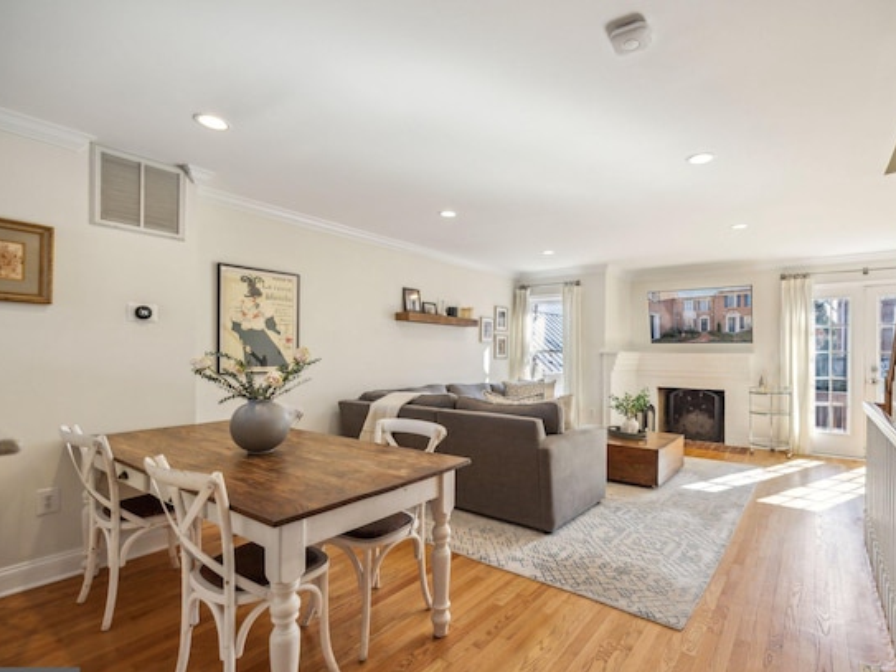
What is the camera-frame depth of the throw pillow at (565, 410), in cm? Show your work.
Opposite edges: (564, 394), (570, 429)
Physical size across the line of sight ≈ 26.9 cm
Apparent size = √((570 - 564)² + (429 - 394)²) = 36 px
Focal length ≈ 470 px
Depth = focal length · physical size / apparent size = 470 · 26.9 / 36 = 351.2 cm
